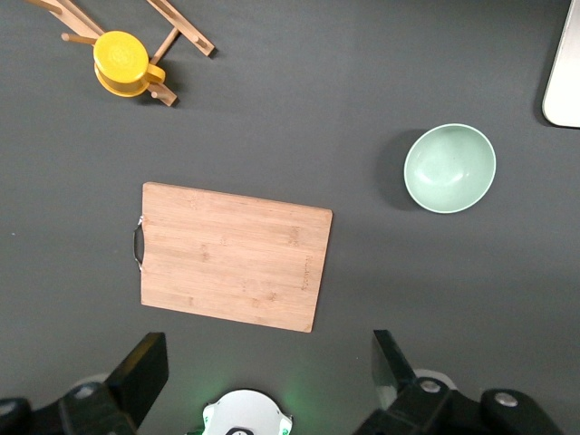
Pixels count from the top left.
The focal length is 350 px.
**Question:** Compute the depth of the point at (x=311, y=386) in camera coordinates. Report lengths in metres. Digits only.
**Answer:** 0.705

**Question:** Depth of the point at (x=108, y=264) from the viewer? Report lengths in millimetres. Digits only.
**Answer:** 663

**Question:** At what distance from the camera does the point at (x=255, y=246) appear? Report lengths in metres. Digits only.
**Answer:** 0.620

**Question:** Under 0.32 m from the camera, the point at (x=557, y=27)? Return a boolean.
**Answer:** false

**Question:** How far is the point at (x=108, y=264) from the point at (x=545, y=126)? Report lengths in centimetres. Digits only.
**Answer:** 79.0

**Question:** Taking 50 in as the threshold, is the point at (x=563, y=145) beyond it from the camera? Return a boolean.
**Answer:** false

